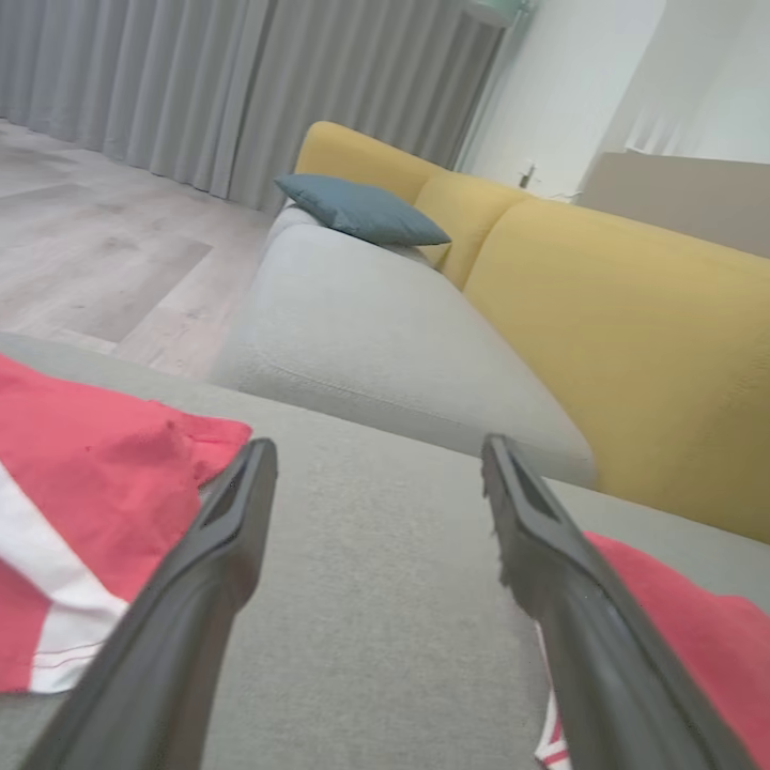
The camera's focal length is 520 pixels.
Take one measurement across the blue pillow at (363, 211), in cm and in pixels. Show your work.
Real size ≈ 65.1 cm
Endpoints: (275, 181), (450, 241)
Size in the image = √((450 − 275)² + (241 − 181)²) = 185 px
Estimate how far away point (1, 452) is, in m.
0.237
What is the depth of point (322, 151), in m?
2.722
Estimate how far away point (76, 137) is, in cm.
326.7
